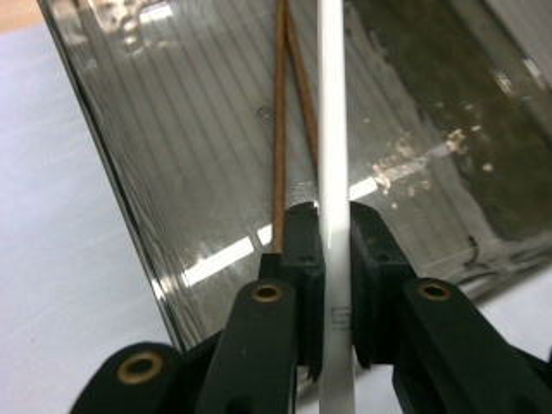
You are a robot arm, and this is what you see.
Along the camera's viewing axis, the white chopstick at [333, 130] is 4 in out.
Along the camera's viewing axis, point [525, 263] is 8 in out.
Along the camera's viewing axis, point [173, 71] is 9 in out.
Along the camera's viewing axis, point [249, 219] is 8 in out.
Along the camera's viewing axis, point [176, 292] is 7 in out.
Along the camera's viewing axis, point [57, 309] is 7 in out.
